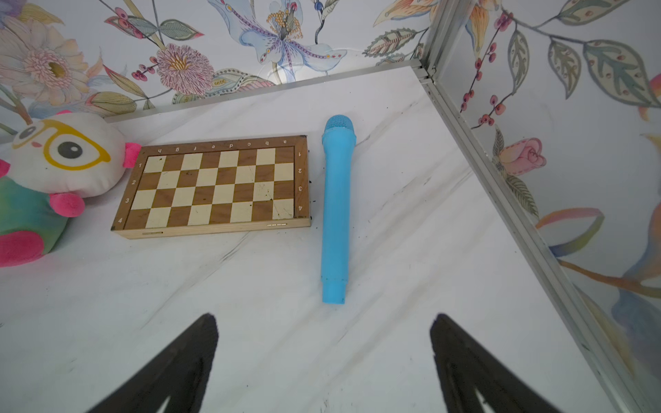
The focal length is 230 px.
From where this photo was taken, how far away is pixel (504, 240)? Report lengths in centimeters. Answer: About 29.5 cm.
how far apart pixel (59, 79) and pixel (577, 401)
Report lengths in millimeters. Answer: About 773 mm.
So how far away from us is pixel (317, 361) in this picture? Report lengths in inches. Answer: About 9.5 in.
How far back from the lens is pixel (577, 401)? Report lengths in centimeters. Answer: About 22.3 cm.
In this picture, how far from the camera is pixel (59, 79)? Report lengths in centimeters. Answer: About 36.9 cm.
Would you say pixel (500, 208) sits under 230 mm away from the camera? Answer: No.
